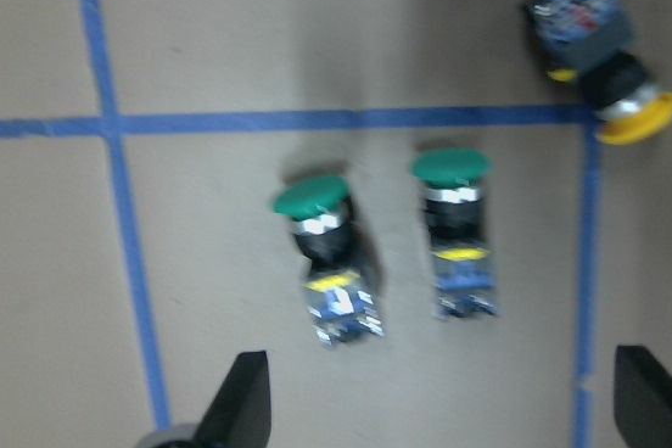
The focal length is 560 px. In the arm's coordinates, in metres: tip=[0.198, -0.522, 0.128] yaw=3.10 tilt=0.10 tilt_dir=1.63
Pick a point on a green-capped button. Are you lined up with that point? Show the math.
Green-capped button: at (314, 196)
Going straight down, the gripper lands at: (415, 212)
Error right in the picture ~ -0.048 m
Error up in the picture ~ 0.019 m
Picture right, in the arm's axes = (cos(yaw), sin(yaw)) = (cos(3.10), sin(3.10)) = (-0.999, 0.042)
Picture up, in the arm's axes = (-sin(yaw), cos(yaw)) = (-0.042, -0.999)
Move = error right * picture right + error up * picture up = -0.048 * (-0.999, 0.042) + 0.019 * (-0.042, -0.999) = (0.047, -0.021) m
New position = tip + move = (0.198, -0.522) + (0.047, -0.021) = (0.245, -0.543) m
Distance to move = sqrt(0.047**2 + (-0.021)**2) = 0.051 m
Lined up (within 0.02 m)? 0.051 >= 0.02, so no
